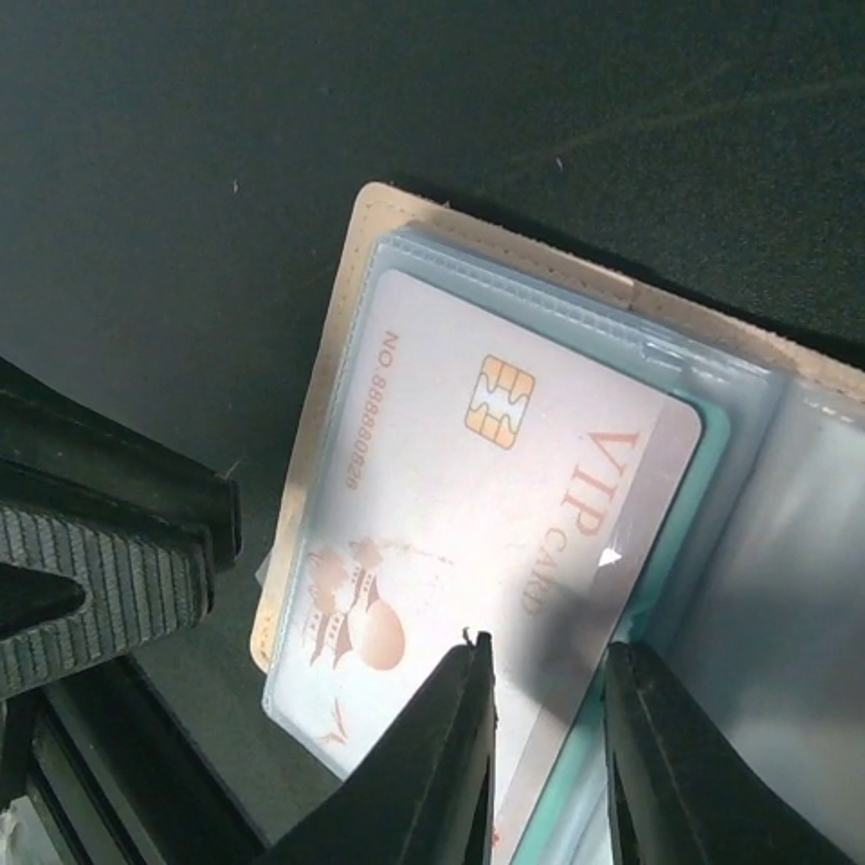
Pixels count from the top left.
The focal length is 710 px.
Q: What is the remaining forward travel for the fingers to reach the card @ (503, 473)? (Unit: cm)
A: 1.4 centimeters
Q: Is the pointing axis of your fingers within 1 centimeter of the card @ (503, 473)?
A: no
